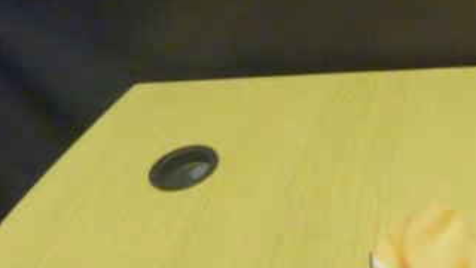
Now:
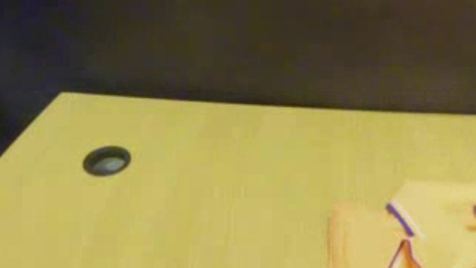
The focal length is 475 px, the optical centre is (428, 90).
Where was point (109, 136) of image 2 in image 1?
[190, 133]
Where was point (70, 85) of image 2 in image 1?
[148, 74]
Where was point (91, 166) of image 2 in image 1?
[165, 174]
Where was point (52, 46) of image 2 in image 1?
[122, 28]
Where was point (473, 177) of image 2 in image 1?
out of view
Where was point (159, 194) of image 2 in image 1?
[264, 210]
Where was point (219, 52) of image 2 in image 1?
[342, 0]
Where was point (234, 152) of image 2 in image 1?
[380, 137]
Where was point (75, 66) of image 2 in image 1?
[153, 48]
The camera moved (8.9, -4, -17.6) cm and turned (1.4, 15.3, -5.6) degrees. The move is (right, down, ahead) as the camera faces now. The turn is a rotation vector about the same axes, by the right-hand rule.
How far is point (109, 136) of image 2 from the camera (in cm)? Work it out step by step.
Match in image 1: (190, 133)
Lens distortion: too large to triangulate
Depth ≈ 48.6 cm
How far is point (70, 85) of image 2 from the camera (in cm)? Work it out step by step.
Match in image 1: (148, 74)
Lens distortion: too large to triangulate
Depth ≈ 55.4 cm
